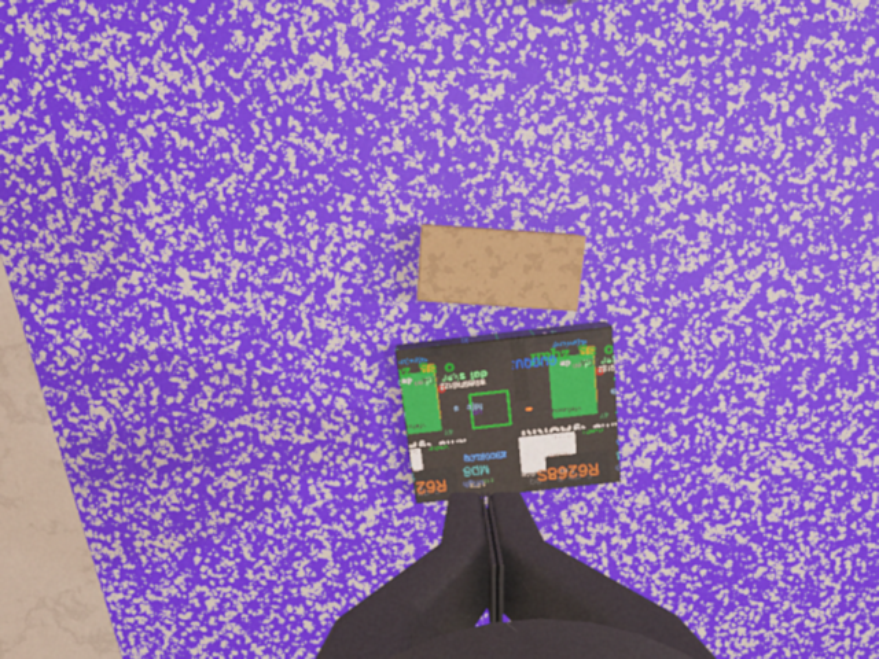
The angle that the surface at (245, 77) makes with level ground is 0 deg.
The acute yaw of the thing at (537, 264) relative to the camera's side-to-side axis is 4 deg.
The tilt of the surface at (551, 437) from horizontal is 0 deg.
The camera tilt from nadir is 12 deg.
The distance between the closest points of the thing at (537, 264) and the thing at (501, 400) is 0.9 centimetres.
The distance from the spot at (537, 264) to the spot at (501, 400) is 5.7 centimetres.
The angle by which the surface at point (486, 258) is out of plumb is 90 deg.
